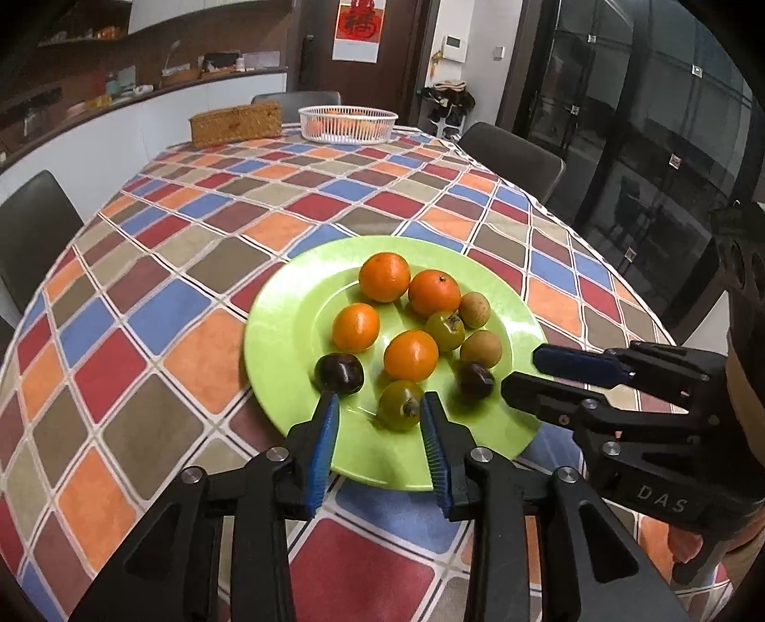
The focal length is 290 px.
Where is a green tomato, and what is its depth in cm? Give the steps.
Position in the image: (444, 327)
Endpoints: (435, 313), (458, 347)
Apparent size = √((458 - 435)² + (347 - 313)²) = 41 px
True size ≈ 2.8 cm
Distance = focal length · true size / apparent size = 290 · 2.8 / 41 = 19.8 cm
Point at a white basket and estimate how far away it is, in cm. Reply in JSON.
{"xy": [322, 124], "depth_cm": 56.7}
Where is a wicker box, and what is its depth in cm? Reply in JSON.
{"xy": [224, 126], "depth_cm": 55.6}
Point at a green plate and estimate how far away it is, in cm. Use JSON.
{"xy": [288, 333], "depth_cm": 18.9}
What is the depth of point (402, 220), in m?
0.35
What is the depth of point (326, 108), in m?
0.67
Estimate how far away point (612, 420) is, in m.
0.08
